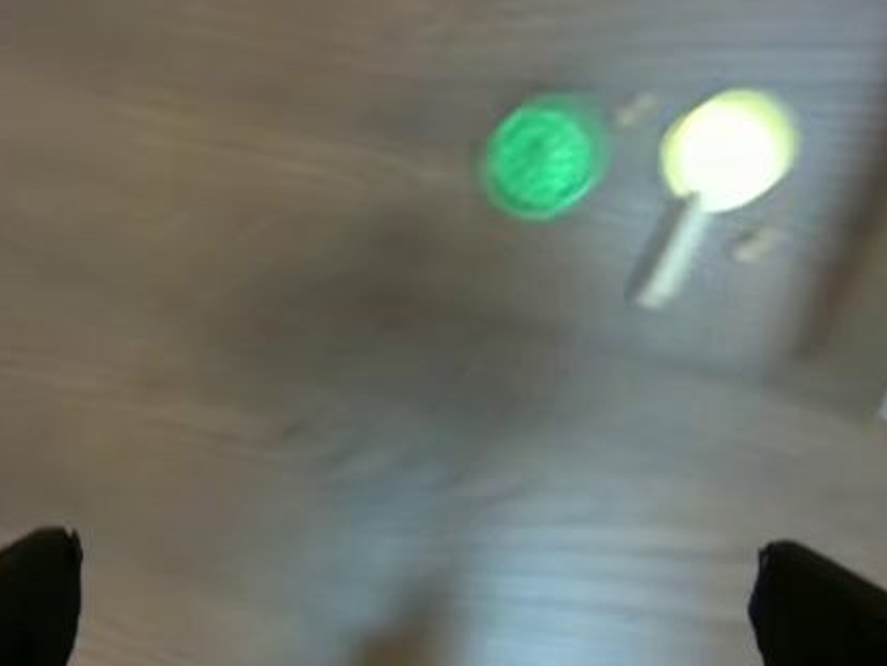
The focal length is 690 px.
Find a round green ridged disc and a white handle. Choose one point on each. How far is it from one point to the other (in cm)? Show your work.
Round green ridged disc: at (549, 143), depth: about 32.2 cm
White handle: at (666, 273), depth: about 33.3 cm
Gap across the image: about 8.4 cm
Depth gap = 33.3 - 32.2 = 1.1 cm
Distance = sqrt(gap across the image^2 + depth gap^2) = sqrt(8.4^2 + 1.1^2) = 8.5 cm
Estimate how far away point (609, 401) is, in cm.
35.9
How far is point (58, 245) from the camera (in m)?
0.398
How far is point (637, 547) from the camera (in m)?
0.369
